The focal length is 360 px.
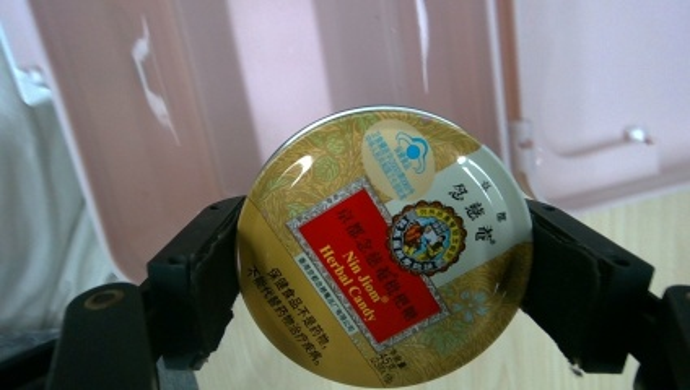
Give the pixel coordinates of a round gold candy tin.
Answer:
(384,247)

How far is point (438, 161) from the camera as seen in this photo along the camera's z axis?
65 millimetres

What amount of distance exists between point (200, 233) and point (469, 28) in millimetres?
241

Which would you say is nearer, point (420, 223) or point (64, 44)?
point (420, 223)

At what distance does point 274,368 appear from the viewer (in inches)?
11.42

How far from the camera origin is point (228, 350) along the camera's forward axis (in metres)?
0.284

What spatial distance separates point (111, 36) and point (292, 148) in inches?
9.36

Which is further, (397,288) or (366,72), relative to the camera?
(366,72)

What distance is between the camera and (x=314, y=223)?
6.8 centimetres

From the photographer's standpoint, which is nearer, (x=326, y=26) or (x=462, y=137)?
(x=462, y=137)

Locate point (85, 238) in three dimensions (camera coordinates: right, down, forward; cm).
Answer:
(-19.0, 3.2, 25.8)

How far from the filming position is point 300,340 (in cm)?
7.5

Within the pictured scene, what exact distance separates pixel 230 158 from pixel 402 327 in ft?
0.692

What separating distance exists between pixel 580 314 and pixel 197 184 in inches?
9.61

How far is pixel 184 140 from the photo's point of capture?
248 mm

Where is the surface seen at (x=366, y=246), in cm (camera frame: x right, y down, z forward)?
(0.4, 1.0, 6.8)

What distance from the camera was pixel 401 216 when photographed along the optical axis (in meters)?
0.067

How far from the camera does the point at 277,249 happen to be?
70 mm
